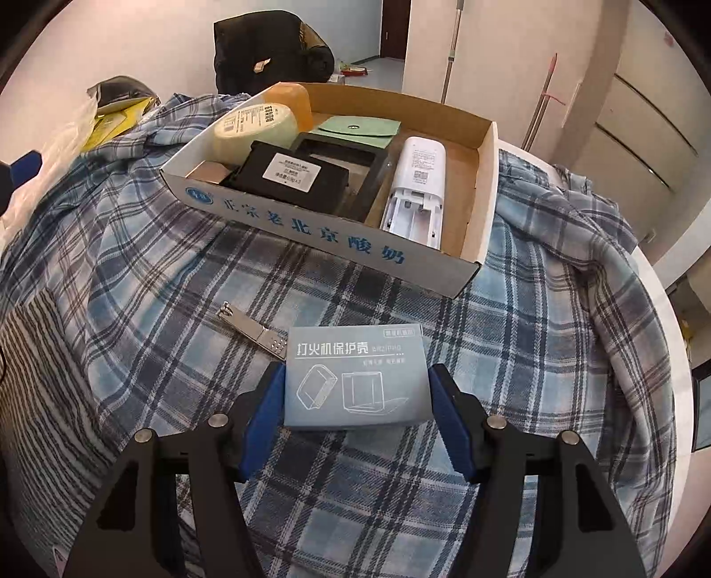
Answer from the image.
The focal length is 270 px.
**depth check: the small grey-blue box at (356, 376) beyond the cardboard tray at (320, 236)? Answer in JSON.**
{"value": false}

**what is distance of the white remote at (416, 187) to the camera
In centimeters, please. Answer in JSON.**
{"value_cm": 17.6}

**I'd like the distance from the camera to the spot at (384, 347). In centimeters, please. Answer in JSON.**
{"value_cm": 11.0}

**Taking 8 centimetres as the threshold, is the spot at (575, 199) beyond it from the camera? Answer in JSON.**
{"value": true}

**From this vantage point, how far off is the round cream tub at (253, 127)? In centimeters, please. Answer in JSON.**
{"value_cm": 16.7}

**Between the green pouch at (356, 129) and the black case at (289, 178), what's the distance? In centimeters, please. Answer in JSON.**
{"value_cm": 9.6}

